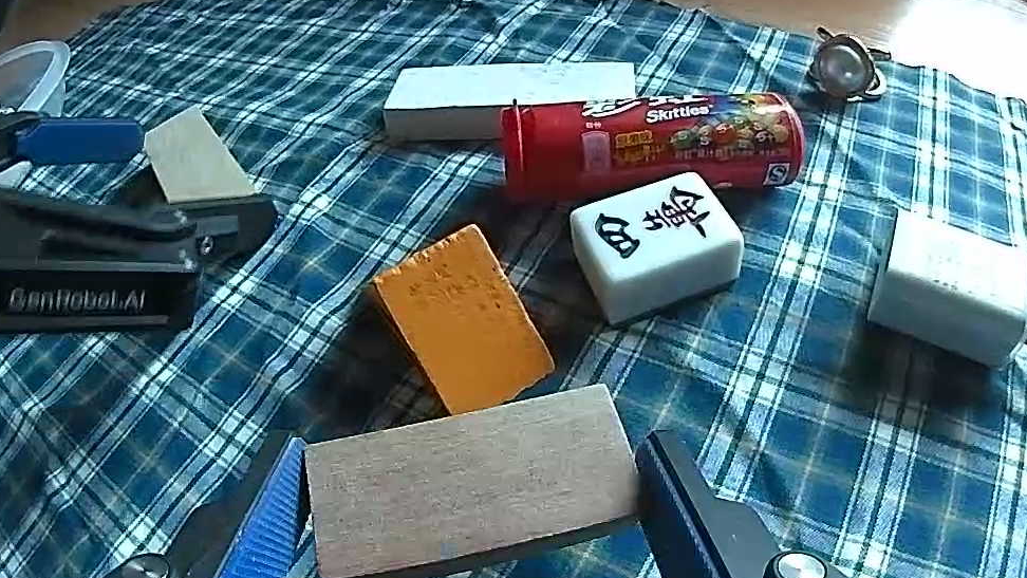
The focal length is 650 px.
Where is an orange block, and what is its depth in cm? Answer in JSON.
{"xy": [448, 298], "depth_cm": 15.8}
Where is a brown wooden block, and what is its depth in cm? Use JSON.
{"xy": [471, 489], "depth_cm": 11.0}
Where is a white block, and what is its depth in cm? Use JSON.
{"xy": [653, 246], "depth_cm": 15.9}
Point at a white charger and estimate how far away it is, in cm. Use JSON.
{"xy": [952, 289], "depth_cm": 13.0}
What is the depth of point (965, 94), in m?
0.211
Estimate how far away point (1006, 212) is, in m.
0.168
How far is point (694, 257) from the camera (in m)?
0.156
